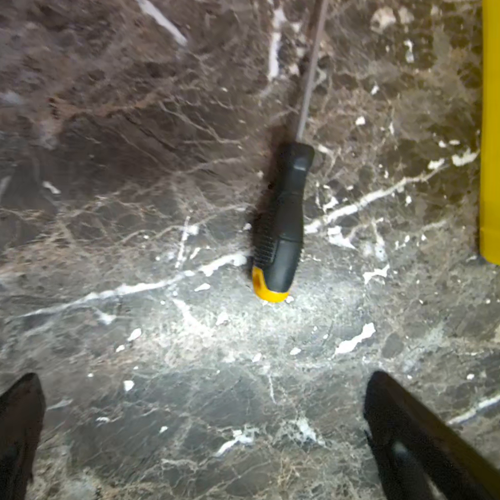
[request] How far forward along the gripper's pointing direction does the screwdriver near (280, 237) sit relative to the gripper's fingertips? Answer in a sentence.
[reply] For the fingertips to be even with the screwdriver near (280, 237), the arm must advance 95mm.
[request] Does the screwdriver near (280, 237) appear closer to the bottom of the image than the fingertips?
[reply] No.
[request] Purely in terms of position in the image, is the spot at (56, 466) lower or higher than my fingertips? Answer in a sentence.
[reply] The spot at (56, 466) is lower in the image.
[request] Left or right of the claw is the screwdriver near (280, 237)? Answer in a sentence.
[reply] The screwdriver near (280, 237) is positioned to the gripper's right.
